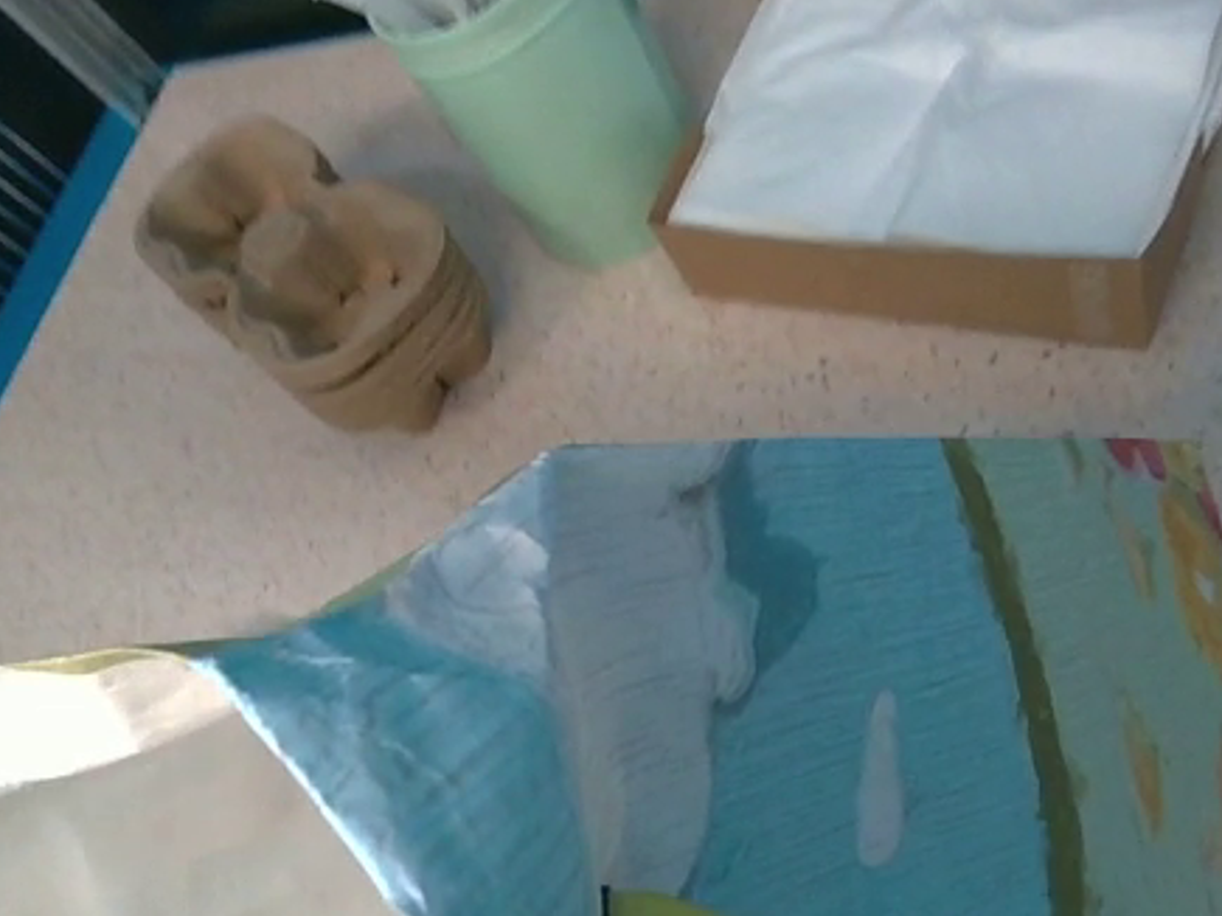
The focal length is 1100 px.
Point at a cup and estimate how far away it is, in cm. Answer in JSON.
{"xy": [557, 91], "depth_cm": 47.5}
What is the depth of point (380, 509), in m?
0.57
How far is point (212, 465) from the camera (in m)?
0.65
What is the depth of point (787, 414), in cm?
48.3
